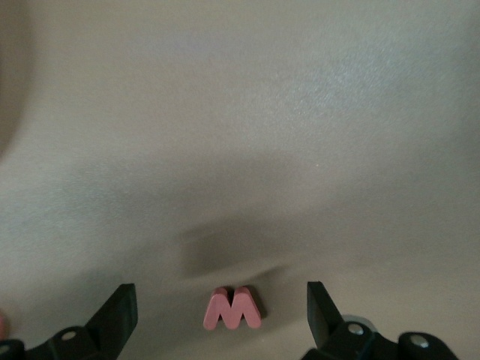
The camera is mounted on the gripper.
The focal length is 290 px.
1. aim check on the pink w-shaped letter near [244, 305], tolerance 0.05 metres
yep
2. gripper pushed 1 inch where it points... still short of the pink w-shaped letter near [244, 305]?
nope
